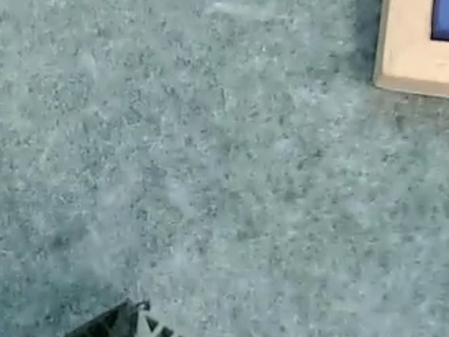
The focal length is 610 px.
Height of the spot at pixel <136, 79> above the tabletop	0 mm
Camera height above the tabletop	142 mm
